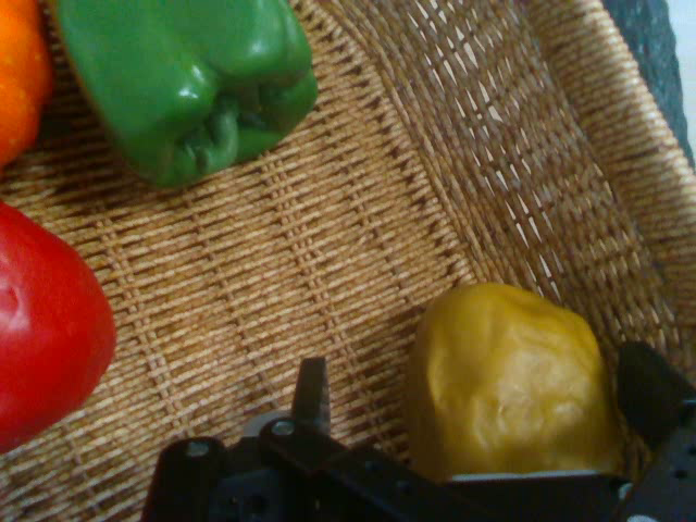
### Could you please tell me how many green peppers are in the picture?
There is one green pepper.

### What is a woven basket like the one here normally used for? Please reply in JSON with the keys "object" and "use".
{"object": "woven basket", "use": "holding, storing or carrying things such as food"}

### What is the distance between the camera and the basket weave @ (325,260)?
0.232 metres

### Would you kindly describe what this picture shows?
A woven basket holds a green pepper, a lumpy yellow item, and partly visible red and orange items, with the black parts of a gripper at the bottom edge.

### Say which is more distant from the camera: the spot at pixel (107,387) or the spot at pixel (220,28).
the spot at pixel (107,387)

